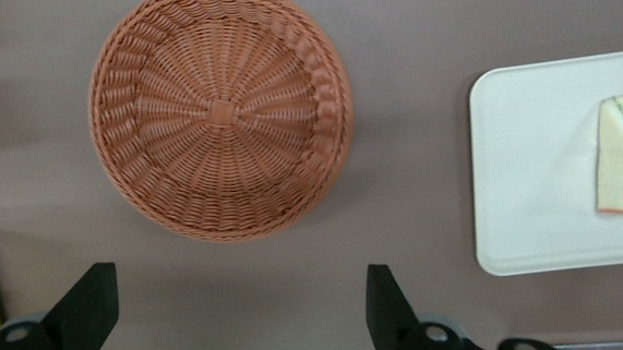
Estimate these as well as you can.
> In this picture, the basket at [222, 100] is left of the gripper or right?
left
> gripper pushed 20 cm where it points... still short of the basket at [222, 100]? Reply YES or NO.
YES.
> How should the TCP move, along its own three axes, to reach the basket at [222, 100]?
5.1 cm left; 3.5 cm up; 34.9 cm forward.
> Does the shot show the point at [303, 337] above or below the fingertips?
Below.
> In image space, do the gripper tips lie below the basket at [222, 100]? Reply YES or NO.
YES.
